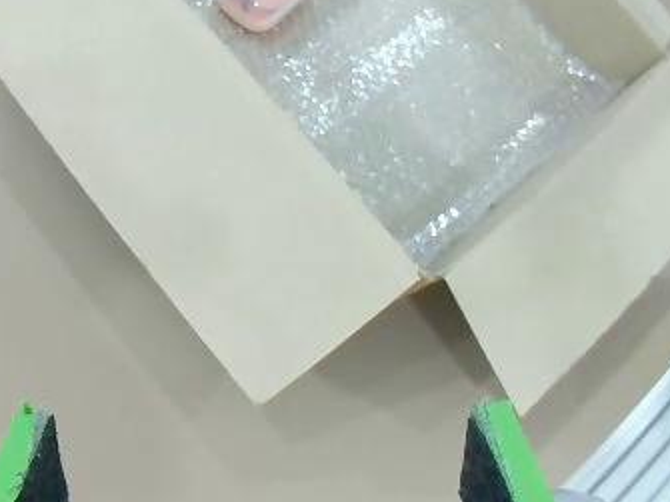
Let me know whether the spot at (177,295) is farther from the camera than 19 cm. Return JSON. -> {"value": true}
